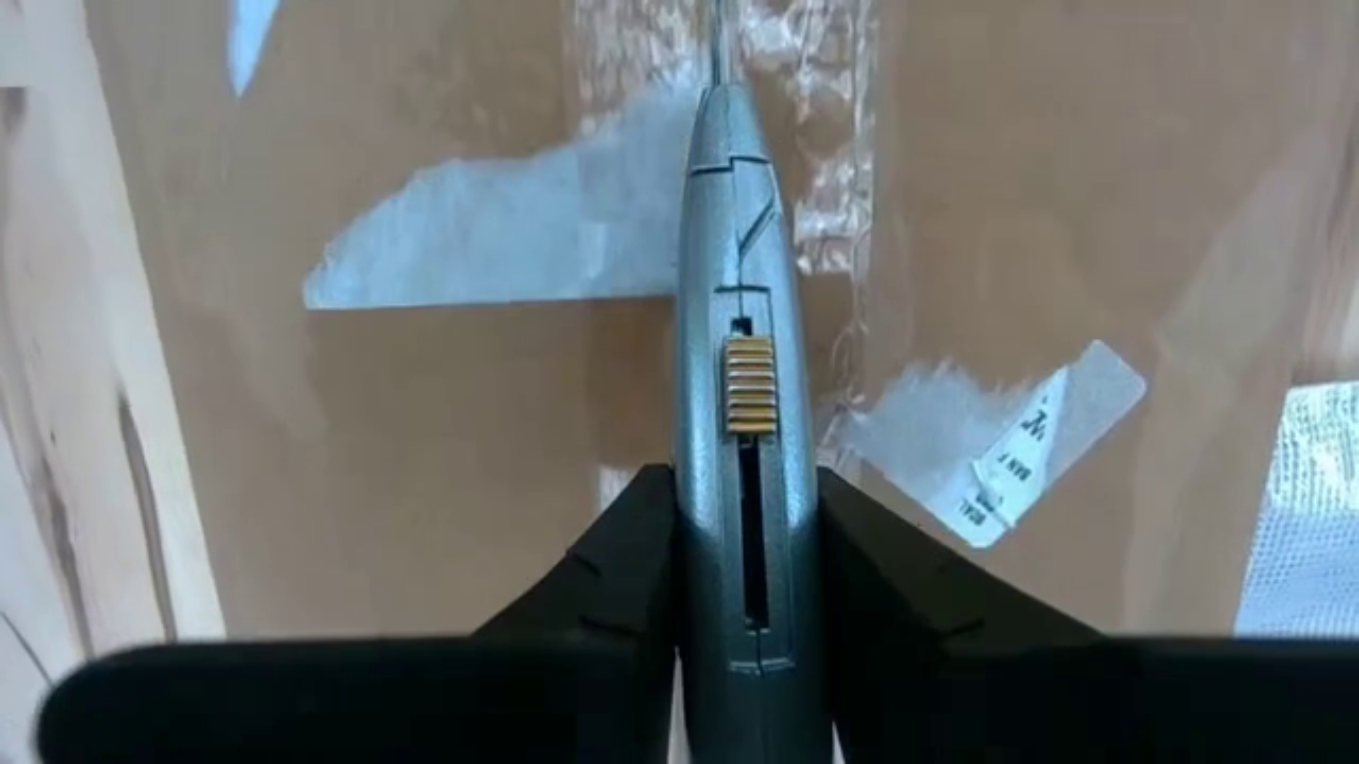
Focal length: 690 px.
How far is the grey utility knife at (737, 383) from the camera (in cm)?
9.1
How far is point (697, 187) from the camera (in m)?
0.10
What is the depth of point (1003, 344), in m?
0.12
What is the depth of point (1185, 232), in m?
0.12
